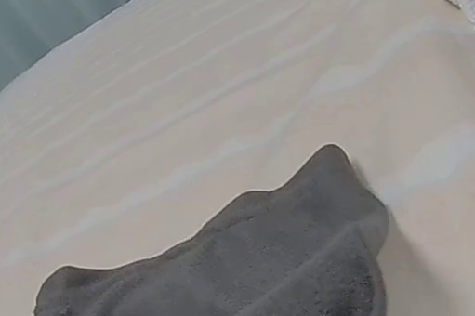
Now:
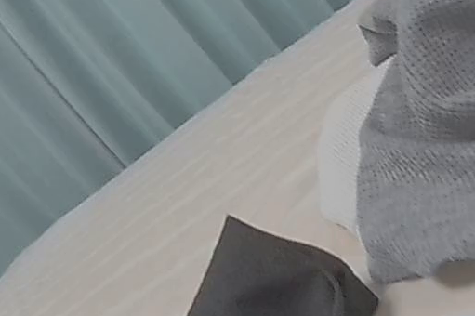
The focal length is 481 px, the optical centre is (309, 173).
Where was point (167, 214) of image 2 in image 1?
[191, 16]
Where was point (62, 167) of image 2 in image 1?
out of view
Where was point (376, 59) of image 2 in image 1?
out of view
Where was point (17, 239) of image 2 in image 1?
[9, 68]
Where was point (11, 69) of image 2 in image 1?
out of view
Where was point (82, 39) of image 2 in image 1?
out of view
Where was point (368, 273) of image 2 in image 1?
out of view
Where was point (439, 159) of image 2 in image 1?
out of view
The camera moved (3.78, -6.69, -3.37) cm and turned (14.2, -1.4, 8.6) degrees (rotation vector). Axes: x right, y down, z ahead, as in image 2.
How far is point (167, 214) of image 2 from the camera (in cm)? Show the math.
Same point in image 1: (191, 16)
Lens distortion: too large to triangulate
Depth by eye: about 53.3 cm
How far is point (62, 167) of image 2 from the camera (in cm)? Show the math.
Same point in image 1: out of view, so can't triangulate
Depth by eye: about 144.9 cm
